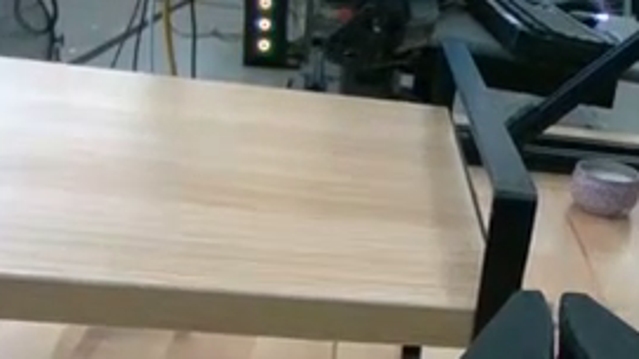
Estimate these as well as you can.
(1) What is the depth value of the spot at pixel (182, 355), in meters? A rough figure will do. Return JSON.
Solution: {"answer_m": 0.42}
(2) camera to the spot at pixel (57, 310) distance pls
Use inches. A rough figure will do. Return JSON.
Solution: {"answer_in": 8}
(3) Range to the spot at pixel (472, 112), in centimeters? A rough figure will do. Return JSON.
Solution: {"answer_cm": 24}
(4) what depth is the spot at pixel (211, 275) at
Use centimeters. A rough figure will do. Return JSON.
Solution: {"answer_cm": 20}
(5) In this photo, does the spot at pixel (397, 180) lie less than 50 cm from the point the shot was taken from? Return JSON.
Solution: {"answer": true}
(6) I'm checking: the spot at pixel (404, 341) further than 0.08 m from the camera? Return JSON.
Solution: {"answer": true}
